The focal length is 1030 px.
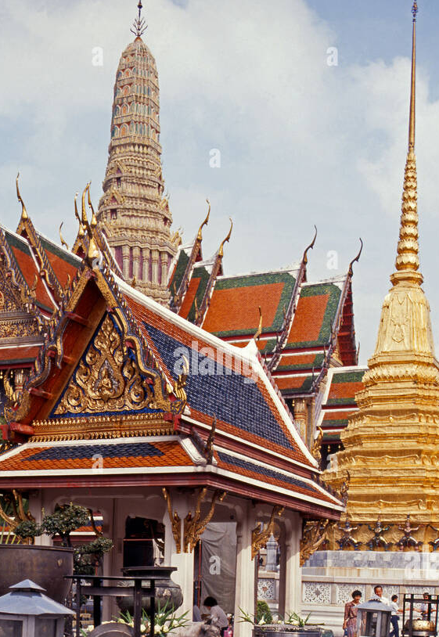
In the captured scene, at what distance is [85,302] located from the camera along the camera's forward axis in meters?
13.7

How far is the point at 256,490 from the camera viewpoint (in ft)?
43.4

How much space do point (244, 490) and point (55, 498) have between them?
2.57m

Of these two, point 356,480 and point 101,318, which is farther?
point 356,480

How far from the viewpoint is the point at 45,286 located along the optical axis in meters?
33.8

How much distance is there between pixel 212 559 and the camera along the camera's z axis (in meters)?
20.6

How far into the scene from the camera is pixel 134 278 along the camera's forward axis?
51636mm

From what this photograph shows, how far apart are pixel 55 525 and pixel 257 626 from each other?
2666 mm

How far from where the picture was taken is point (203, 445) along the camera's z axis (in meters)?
12.4

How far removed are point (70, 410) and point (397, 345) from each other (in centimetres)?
2241

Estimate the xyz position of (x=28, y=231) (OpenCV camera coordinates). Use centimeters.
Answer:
(-605, -275, 3307)

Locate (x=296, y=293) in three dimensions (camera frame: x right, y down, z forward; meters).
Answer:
(3.19, -1.00, 42.81)

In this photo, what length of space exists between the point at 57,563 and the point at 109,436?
406cm

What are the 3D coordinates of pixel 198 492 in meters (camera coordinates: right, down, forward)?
(-0.26, 2.11, 12.42)

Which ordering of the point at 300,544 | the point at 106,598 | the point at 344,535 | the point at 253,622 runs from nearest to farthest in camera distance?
the point at 106,598 → the point at 253,622 → the point at 300,544 → the point at 344,535

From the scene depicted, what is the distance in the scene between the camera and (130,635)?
24.6 ft

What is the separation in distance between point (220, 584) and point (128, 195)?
35.8 m

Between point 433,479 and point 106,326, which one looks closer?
point 106,326

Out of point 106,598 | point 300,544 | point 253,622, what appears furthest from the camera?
point 300,544

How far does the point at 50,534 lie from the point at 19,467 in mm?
959

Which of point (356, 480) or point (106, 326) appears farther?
point (356, 480)

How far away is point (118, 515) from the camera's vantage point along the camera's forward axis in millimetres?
14965

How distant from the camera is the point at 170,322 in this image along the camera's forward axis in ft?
50.5
